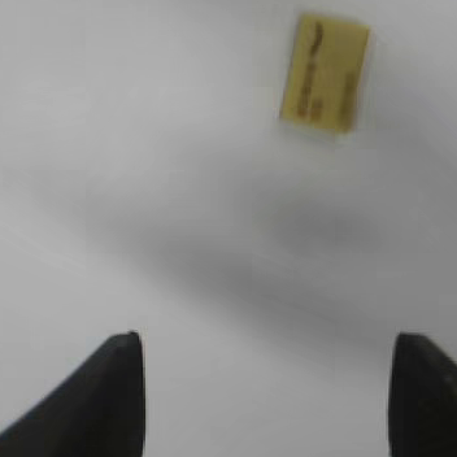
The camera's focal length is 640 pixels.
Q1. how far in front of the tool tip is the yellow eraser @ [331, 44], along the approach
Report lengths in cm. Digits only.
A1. 9.0

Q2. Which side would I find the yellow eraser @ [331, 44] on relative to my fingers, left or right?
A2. right

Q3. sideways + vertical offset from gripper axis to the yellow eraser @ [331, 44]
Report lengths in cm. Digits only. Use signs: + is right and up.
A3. (2.0, 5.1)

